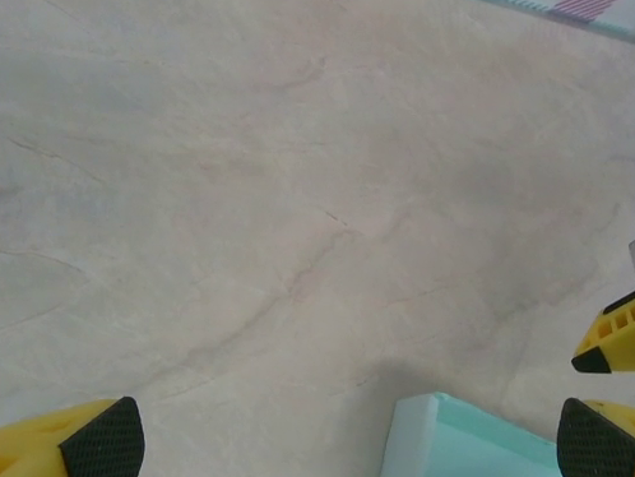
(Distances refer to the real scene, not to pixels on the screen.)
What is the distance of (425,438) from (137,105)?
0.878 ft

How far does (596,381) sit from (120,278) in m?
0.38

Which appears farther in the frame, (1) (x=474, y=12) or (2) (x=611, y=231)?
(1) (x=474, y=12)

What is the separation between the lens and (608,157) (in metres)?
0.54

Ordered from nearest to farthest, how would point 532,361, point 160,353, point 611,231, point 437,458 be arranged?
point 160,353 → point 437,458 → point 532,361 → point 611,231

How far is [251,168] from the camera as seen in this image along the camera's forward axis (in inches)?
13.46

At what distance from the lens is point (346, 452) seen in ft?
0.98

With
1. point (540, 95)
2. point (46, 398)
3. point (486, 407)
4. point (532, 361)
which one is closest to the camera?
point (46, 398)

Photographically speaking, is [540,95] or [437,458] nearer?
[437,458]

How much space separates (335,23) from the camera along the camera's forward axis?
429 mm

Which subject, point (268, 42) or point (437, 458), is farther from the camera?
point (268, 42)

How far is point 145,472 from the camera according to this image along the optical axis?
0.831 feet

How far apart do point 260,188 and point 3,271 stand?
6.02 inches

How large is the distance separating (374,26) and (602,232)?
0.30 metres

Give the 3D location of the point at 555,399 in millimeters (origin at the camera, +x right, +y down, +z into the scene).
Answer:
(187, 127, 381)

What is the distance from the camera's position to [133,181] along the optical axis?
0.999ft

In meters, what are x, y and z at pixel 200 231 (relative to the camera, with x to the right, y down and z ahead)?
(-0.071, -0.004, 0.311)

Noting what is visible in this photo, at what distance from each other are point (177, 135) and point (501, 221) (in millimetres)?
275

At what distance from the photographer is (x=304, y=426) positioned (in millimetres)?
294

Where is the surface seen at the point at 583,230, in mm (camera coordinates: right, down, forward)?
(260, -8, 473)

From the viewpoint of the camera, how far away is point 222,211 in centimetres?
32.2

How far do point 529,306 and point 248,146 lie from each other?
0.853ft

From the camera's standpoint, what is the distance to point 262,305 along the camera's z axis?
0.31 meters
